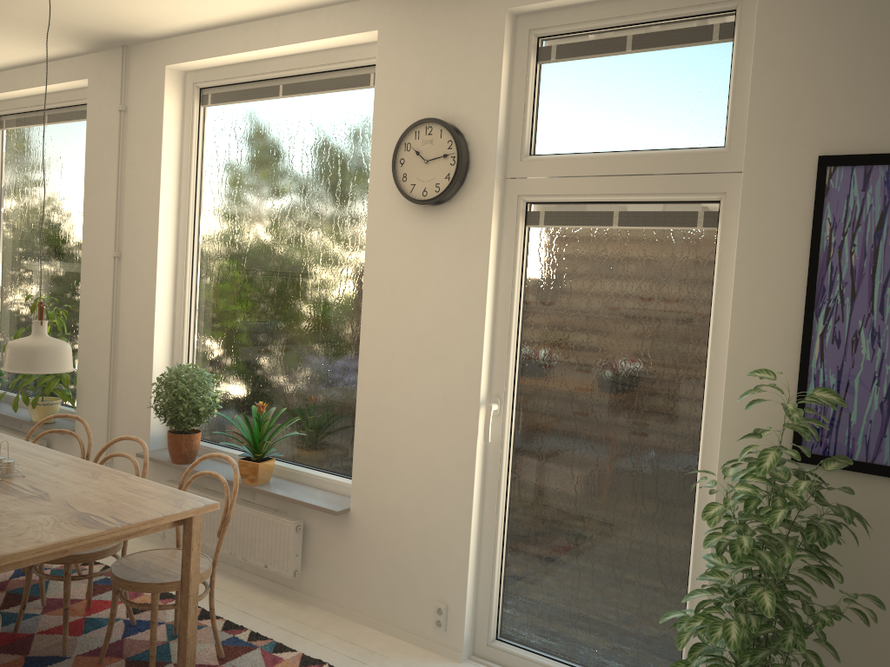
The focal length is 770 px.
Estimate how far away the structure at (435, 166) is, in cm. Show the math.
Edge pixels: (430, 118), (430, 204)
Actual size ≈ 37.3 cm
Size in the image = 204 - 118 = 86 px
Depth = focal length * actual size / size in the image = 770 * 37.3 / 86 = 334.0 cm
